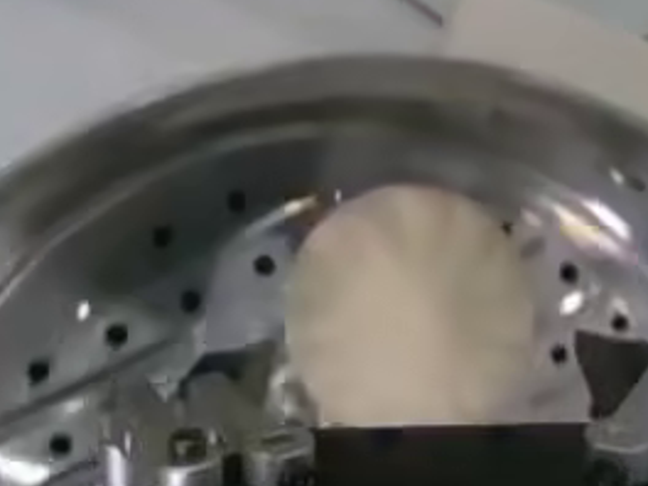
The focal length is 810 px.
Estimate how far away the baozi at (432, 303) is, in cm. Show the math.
Physical span ≈ 7.2 cm
Edge pixels: (286, 309), (532, 300)
Span in pixels = √((532 - 286)² + (309 - 300)²) = 246 px
Distance from the camera = focal length · physical span / span in pixels = 810 · 7.2 / 246 = 23.7 cm
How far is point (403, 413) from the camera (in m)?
0.23
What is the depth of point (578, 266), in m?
0.26
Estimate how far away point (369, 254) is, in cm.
22.9
